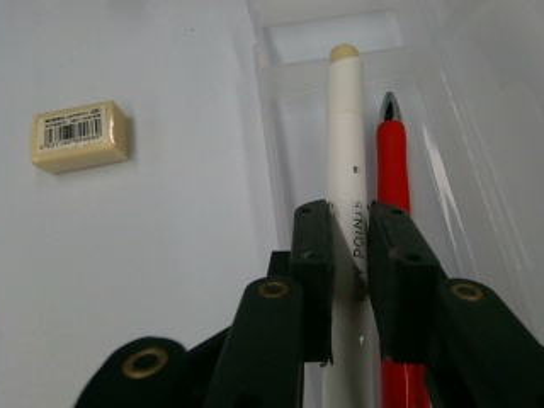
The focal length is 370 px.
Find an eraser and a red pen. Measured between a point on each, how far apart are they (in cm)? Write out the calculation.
Eraser: pixel (79, 136), depth ≈ 14.5 cm
Red pen: pixel (402, 376), depth ≈ 9.3 cm
Gap across the image ≈ 13.4 cm
Depth gap = 14.5 - 9.3 = 5.2 cm
Straight-line distance = sqrt(gap across the image^2 + depth gap^2) = sqrt(13.4^2 + 5.2^2) = 14.4 cm
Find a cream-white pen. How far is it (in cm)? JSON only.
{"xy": [349, 385], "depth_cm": 8.1}
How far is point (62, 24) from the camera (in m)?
0.181
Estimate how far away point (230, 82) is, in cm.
16.7
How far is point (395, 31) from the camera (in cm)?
17.4
